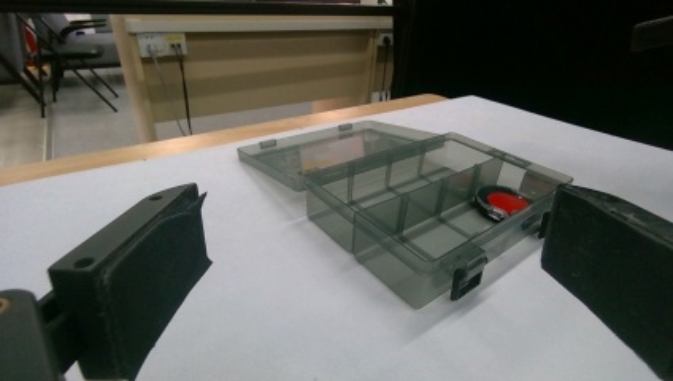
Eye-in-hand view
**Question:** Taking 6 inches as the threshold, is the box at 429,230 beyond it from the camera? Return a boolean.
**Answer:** true

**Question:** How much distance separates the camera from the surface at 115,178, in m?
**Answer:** I'd say 0.343 metres.

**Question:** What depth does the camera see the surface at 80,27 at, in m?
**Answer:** It's roughly 2.944 metres from the lens.

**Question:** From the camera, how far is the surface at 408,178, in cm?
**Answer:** 36.4 centimetres.

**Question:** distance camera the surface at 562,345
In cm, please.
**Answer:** That's 19.7 centimetres.

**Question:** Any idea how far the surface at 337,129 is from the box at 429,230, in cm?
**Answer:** Somewhere around 23.2 centimetres.

